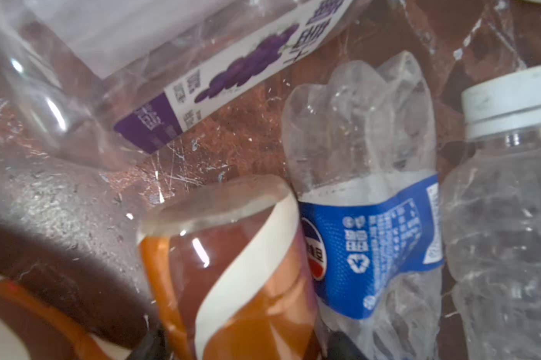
(1) Which way do you tap the brown-labelled bottle at pixel (234, 301), left or right in this view, to close the gap between it and the crushed blue-labelled bottle at pixel (362, 241)? Answer in JSON.
Solution: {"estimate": "right"}
(2) Which side of the crushed blue-labelled bottle at pixel (362, 241) do I nudge, right or left, so it ends up closer to the middle of the image? Answer in JSON.
Solution: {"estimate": "right"}
